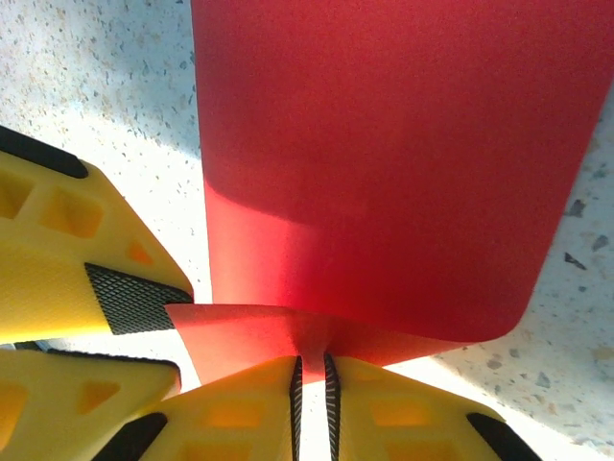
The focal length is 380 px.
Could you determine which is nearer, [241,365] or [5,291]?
[5,291]

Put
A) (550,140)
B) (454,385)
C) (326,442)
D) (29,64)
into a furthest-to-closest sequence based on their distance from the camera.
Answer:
1. (29,64)
2. (326,442)
3. (454,385)
4. (550,140)

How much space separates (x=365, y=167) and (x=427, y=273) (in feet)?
0.09

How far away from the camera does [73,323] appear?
0.09 m

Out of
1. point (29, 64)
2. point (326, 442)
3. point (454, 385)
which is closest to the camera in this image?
point (454, 385)

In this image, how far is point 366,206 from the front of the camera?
9.2 centimetres

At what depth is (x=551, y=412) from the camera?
3.22 inches

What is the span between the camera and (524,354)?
3.20 inches

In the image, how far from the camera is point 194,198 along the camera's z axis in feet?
0.44

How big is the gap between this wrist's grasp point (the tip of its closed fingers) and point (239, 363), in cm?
2.5

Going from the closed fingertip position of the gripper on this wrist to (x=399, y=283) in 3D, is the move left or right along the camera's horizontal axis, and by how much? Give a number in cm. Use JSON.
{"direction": "right", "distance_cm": 2.1}

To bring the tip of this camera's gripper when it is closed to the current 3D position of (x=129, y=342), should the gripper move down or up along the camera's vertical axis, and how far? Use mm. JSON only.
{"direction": "down", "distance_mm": 30}

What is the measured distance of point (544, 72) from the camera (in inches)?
2.46

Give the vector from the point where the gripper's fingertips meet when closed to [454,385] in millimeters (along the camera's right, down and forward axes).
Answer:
(36, 4, 2)

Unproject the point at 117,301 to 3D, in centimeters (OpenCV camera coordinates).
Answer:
(-4.1, 1.4, 8.1)

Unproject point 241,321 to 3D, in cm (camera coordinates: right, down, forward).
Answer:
(-1.7, 2.2, 9.6)

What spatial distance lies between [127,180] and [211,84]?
0.07 metres

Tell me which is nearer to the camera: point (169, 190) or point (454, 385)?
point (454, 385)

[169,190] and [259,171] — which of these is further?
[169,190]

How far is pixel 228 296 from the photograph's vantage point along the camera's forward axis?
139 mm

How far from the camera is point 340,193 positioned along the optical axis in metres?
0.10

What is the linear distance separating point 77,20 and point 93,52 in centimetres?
1.3

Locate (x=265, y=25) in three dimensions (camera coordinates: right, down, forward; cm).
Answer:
(-1.1, -5.1, 9.2)

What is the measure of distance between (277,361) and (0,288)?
0.06m

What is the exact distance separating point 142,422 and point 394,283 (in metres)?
0.06

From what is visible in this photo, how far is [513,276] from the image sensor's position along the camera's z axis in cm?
7.7

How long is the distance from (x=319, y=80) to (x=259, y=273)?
2.50 inches
